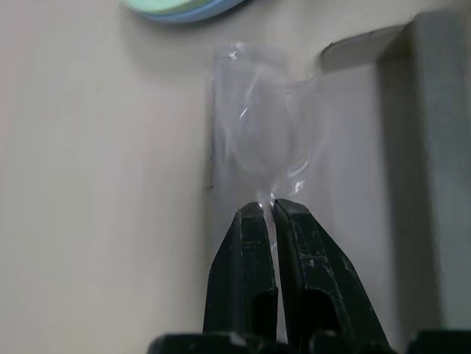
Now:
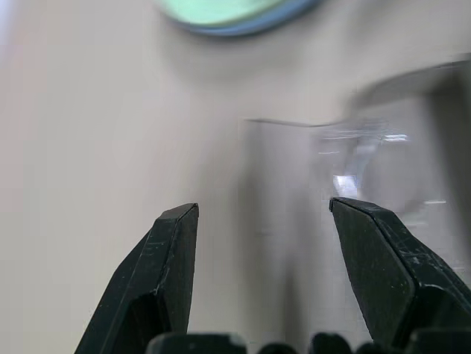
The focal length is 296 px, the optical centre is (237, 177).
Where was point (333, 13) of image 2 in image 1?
out of view
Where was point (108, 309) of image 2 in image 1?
on the gripper
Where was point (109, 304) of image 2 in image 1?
on the gripper
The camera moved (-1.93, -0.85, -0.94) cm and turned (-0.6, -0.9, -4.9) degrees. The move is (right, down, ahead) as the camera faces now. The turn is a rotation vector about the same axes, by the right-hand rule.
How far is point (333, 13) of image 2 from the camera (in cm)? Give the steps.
Same point in image 1: out of view, so can't triangulate
Depth ≈ 19.9 cm
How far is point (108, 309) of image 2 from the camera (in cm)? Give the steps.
Same point in image 1: it moves with the camera, so can't triangulate
Depth ≈ 5.8 cm
